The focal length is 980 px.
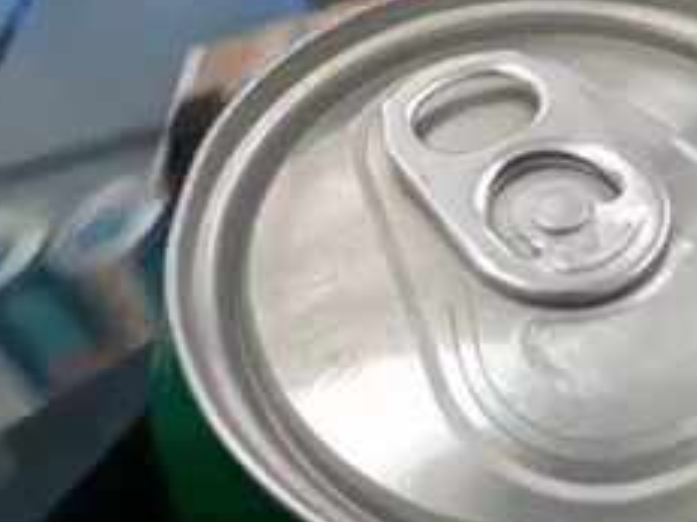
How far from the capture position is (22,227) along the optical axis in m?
0.45

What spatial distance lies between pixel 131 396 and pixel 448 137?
0.04m

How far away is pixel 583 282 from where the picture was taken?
0.07 m

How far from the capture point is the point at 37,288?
41.8 cm

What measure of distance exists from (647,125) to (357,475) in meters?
0.04

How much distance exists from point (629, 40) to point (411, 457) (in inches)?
1.68

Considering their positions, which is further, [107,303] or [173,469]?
[107,303]

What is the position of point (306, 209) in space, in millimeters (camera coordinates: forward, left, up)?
(79, 3, 4)

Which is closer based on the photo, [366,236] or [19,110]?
[366,236]

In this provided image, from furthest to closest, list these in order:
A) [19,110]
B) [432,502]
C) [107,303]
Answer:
[19,110] → [107,303] → [432,502]

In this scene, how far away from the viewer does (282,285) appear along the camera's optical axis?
0.08 meters

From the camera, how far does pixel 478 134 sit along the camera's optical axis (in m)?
0.08

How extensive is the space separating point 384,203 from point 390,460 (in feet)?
0.07

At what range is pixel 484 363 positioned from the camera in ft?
0.23

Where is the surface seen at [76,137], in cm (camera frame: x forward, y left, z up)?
(251.1, 67.3, 31.4)

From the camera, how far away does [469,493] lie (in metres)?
0.07

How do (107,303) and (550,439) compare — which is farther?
(107,303)

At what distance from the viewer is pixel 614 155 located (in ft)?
0.24

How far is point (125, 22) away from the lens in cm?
291.1

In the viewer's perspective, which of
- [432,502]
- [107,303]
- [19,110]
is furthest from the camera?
[19,110]

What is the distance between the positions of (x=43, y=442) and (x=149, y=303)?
34.5cm

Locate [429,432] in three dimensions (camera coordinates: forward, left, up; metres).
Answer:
(0.067, -0.006, -0.012)
